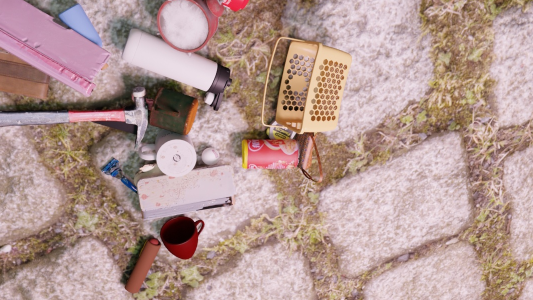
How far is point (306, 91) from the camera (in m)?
0.89
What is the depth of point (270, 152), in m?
1.00
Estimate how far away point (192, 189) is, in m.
0.99
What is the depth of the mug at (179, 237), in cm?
109.4
